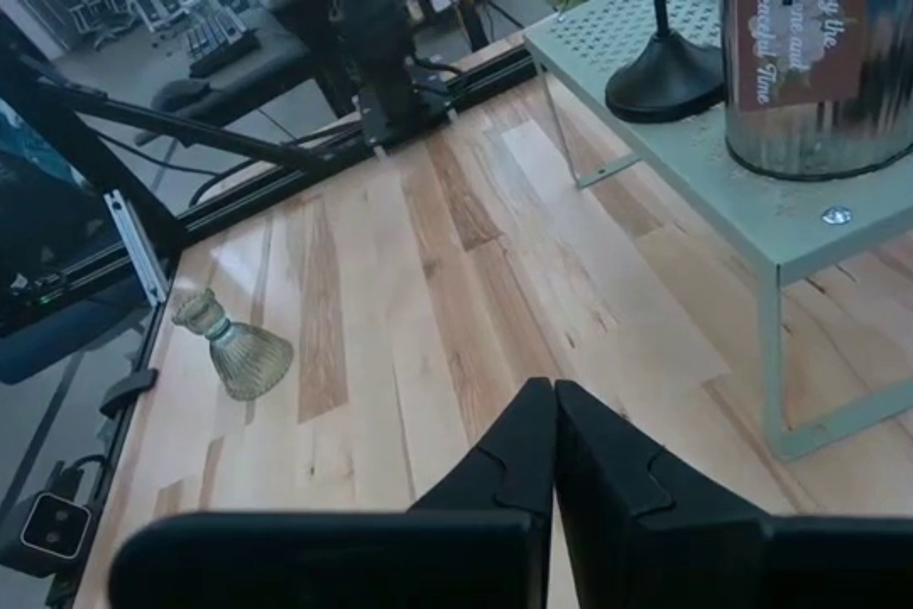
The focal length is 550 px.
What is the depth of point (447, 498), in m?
0.061
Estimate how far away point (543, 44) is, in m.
0.394
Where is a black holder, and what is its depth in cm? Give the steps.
Pixel: (666, 85)
Endpoints: (638, 57), (716, 103)
Apparent size = sqrt((716 - 638)^2 + (103 - 57)^2) = 91 px
Real size ≈ 4.7 cm
Distance from the camera = focal length * real size / apparent size = 550 * 4.7 / 91 = 28.4 cm
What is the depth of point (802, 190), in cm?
21.2
